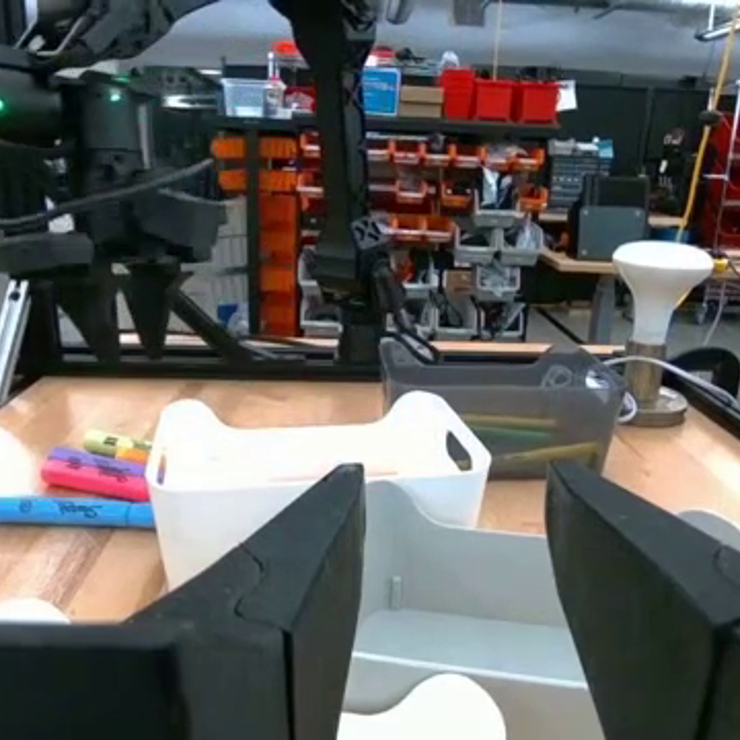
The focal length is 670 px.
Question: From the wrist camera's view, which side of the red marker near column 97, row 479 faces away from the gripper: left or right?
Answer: Left.

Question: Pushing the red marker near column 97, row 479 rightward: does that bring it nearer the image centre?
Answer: Yes.

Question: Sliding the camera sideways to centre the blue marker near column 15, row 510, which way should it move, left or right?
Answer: Left.

